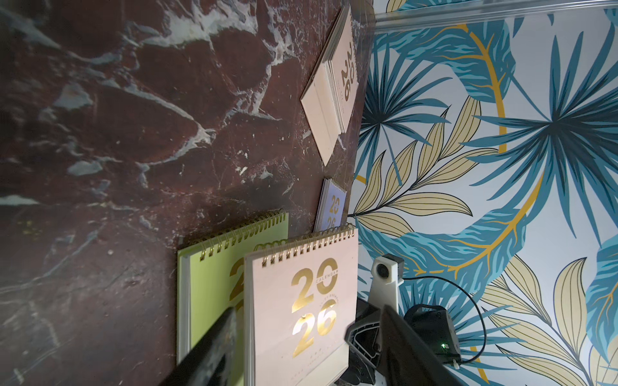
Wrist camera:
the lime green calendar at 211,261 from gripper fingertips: 5 inches.
